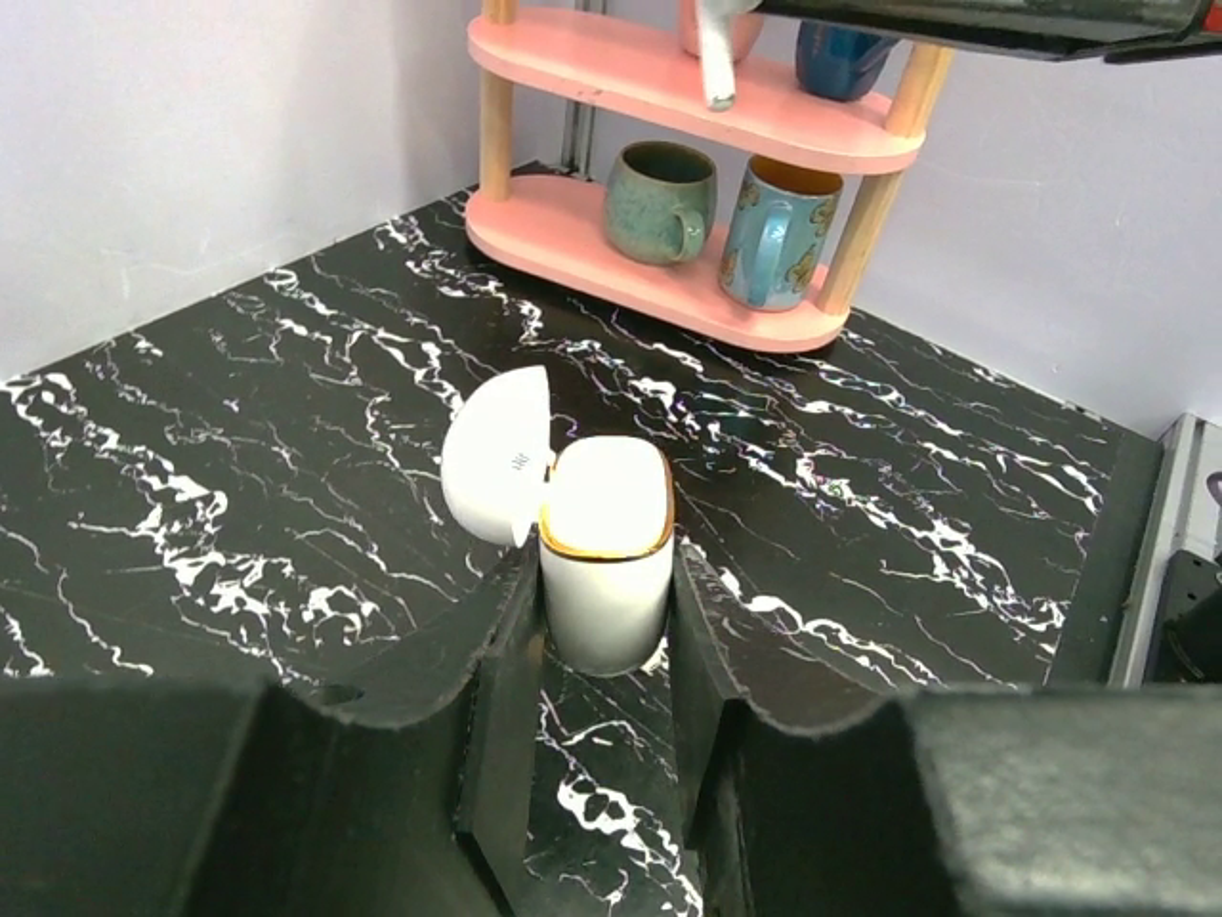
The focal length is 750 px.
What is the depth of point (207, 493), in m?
0.496
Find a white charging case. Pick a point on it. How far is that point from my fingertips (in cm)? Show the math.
Where the fingertips would meet: at (604, 562), depth ≈ 14.9 cm
White charging case: at (600, 505), depth ≈ 12.3 cm
Forward = object depth − fingertip depth = 12.3 − 14.9 = -2.6 cm
Right of the fingertips ≈ 0.0 cm
Down from the fingertips ≈ -1.3 cm
Distance = √(forward² + right² + down²) = √((-2.6)² + 0.0² + (-1.3)²) = 2.9 cm
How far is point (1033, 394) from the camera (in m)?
0.704
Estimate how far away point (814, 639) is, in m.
0.478
